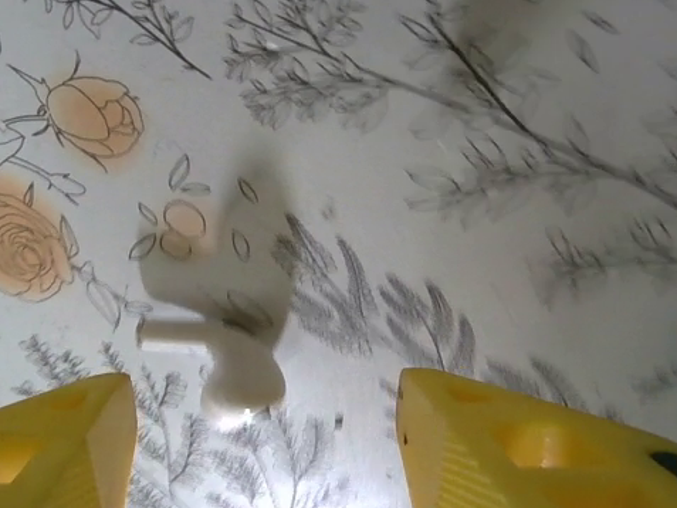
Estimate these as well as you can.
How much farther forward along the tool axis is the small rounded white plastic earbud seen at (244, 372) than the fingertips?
Still 0.015 metres.
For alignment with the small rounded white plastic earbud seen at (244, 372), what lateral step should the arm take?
It comes to 0.004 metres to the left.
